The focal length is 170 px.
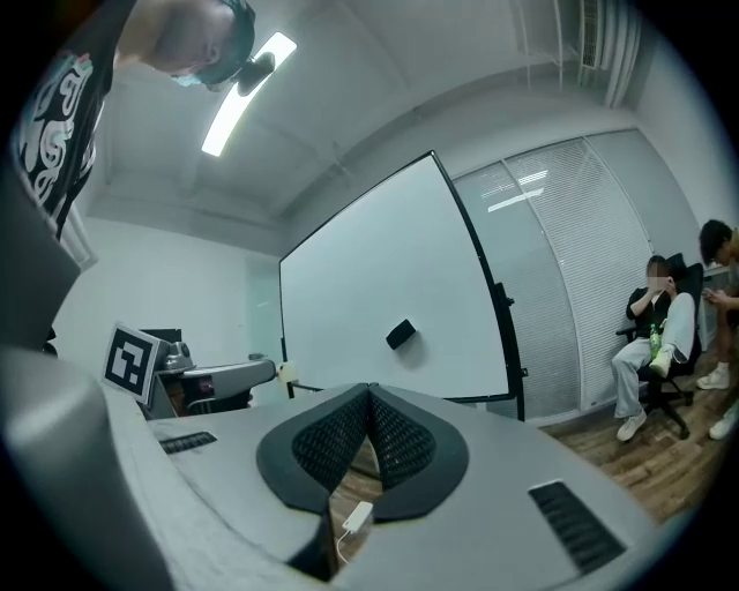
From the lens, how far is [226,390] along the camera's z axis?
13.9 centimetres

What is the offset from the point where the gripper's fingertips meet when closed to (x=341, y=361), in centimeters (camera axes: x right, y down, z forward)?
(-12.0, 24.9, 62.3)

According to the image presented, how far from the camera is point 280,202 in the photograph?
8.141 feet

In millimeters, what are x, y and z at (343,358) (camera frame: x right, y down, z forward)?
(-115, 284, 725)

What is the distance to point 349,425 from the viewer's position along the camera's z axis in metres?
0.079

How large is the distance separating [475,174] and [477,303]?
172.2cm

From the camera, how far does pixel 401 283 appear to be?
59.9 centimetres

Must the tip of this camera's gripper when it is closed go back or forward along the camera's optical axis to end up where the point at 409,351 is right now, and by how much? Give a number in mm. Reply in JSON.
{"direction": "forward", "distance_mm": 449}

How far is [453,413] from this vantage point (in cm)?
6.7

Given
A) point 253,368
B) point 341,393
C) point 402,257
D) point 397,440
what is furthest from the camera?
point 402,257

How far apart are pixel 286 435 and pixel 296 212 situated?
3.361m

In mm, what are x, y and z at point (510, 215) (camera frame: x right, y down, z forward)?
(1246, -690, 1221)

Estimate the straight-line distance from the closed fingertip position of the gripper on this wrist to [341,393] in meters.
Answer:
0.017

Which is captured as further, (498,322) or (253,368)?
(498,322)

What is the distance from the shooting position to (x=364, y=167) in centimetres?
212.4

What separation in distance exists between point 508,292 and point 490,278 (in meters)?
1.107

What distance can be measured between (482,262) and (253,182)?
296.0 cm

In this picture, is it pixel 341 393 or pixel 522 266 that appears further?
pixel 522 266

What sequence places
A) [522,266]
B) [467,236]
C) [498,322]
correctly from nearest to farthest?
[498,322], [467,236], [522,266]

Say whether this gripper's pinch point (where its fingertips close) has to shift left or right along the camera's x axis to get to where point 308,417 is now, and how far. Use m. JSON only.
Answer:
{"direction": "left", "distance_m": 0.020}

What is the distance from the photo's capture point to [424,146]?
5.525ft

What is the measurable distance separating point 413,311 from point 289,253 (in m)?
0.934

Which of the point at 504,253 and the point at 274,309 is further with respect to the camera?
the point at 274,309

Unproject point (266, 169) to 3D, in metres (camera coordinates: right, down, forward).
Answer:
(-1.426, -1.705, 1.887)

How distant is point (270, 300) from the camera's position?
214.8 centimetres

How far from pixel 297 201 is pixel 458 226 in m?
2.844

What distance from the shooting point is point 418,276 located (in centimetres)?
56.4
